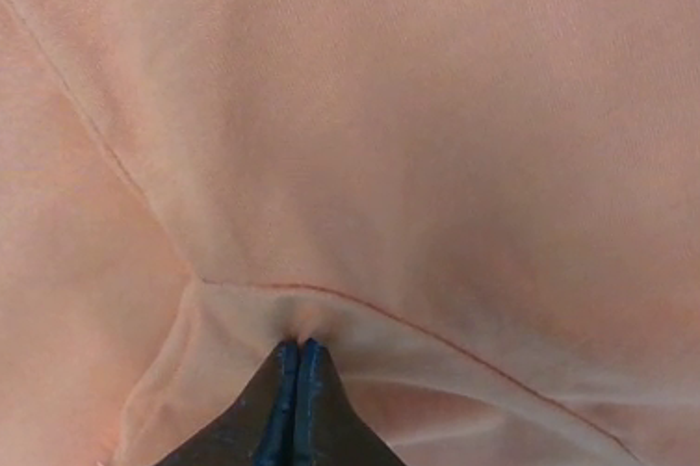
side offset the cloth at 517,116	right by 3.7 cm
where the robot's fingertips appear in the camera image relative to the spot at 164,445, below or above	above
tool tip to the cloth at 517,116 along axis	1.6 cm
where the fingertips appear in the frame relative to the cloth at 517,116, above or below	below
